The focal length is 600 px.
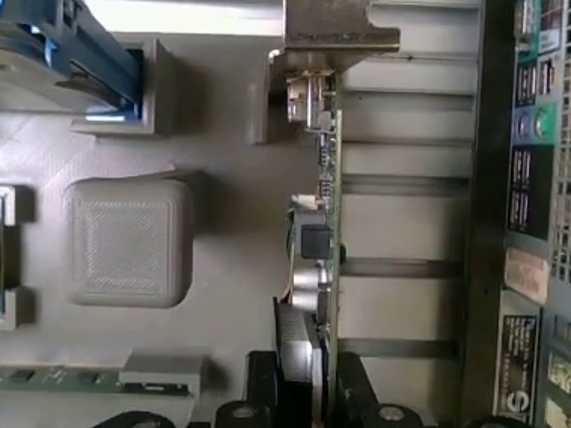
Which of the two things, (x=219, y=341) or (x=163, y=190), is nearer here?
(x=163, y=190)

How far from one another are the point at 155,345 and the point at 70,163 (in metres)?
0.093

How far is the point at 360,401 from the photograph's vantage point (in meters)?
0.120

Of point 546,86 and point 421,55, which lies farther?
point 421,55

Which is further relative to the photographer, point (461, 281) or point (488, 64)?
point (461, 281)

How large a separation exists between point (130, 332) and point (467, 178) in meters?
0.174

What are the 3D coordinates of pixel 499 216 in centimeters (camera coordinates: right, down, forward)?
(9.5, 0.1, 26.8)

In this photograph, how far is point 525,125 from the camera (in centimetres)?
25.4

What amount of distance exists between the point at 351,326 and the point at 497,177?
0.096m

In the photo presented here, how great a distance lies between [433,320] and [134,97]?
173mm

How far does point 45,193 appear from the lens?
268mm

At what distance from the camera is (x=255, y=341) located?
0.916 ft

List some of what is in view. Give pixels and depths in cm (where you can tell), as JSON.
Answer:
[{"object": "grey parts tray", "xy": [228, 291], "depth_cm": 27.6}, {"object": "gpu", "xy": [321, 214]}, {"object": "grey end bracket", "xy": [336, 14]}]

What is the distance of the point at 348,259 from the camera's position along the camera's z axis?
11.25 inches

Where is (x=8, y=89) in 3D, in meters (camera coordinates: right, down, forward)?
(-0.095, -0.043, 0.198)

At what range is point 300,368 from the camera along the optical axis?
14.0cm

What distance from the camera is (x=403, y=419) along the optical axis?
0.110 meters

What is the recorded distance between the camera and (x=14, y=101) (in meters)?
0.231
